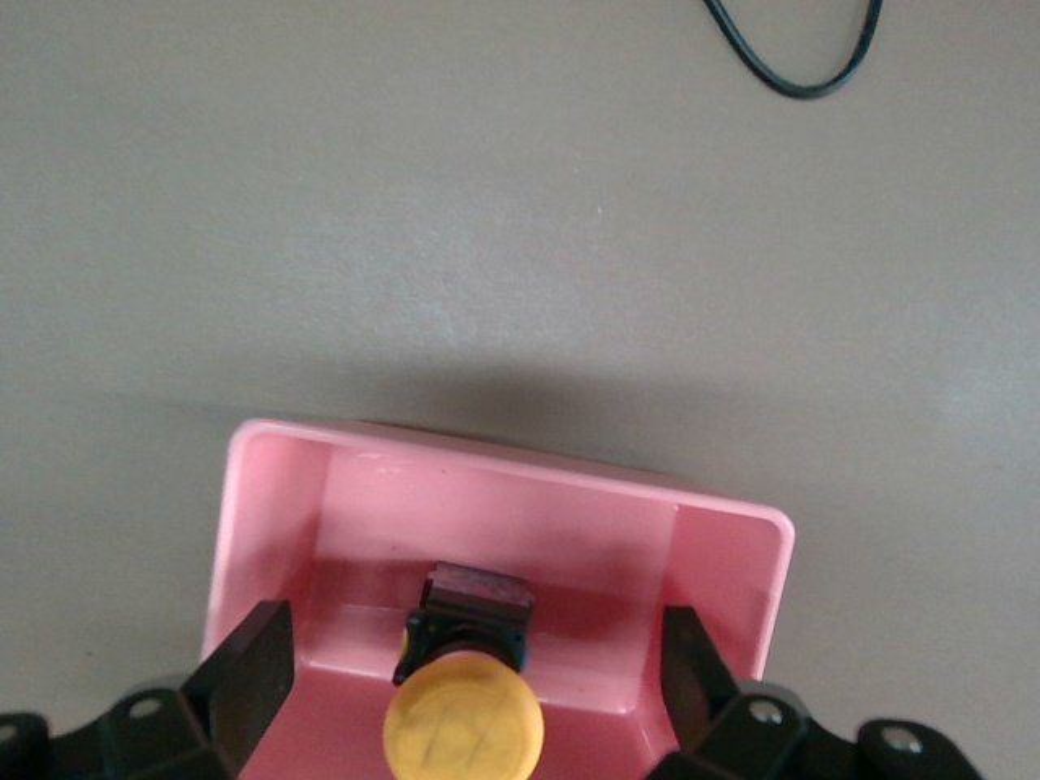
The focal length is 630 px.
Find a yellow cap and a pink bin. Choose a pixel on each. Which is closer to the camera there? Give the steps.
Yellow cap: at (463, 719), depth ≈ 14.8 cm
Pink bin: at (337, 519), depth ≈ 22.3 cm
Depths: 14.8 < 22.3
Closer: yellow cap
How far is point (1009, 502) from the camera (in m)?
0.239
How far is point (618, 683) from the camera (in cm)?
23.4
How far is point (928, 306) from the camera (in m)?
0.231
